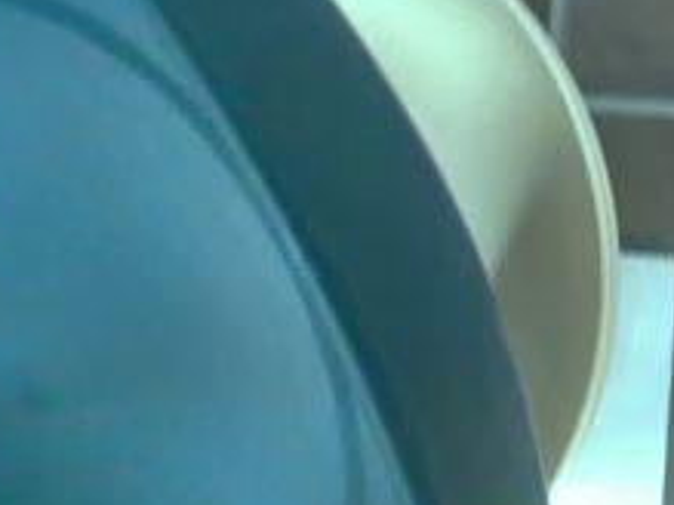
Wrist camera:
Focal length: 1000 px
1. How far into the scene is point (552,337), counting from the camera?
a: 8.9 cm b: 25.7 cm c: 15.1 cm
b
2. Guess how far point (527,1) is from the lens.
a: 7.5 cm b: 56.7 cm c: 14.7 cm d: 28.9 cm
d
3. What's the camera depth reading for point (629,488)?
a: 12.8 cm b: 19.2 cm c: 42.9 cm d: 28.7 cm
d
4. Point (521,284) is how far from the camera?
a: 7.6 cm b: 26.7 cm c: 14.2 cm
b
